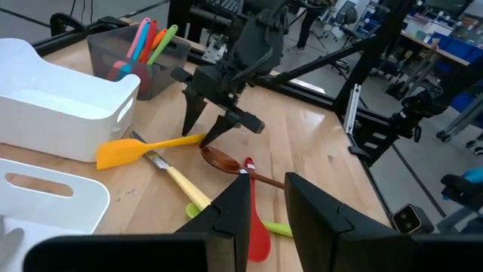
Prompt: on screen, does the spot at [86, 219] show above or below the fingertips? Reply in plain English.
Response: In the 2D image, the spot at [86, 219] is below the fingertips.

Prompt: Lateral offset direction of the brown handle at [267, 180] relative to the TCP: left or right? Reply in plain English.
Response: In the photo, the brown handle at [267, 180] is found to the right of the gripper.

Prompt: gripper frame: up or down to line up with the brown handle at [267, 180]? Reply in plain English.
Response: To aim directly at the brown handle at [267, 180], the end effector must shift, in its own frame, down.

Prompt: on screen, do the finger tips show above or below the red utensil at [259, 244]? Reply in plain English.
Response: The finger tips appear above the red utensil at [259, 244] in the picture.

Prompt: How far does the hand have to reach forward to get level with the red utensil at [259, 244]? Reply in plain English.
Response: Looking down the gripper's axis, the fingertips are behind the red utensil at [259, 244] by 13.0 cm.

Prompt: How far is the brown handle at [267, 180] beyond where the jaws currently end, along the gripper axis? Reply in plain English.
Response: In the pointing direction, the distance still to close between the jaws and the brown handle at [267, 180] is 24.5 cm.

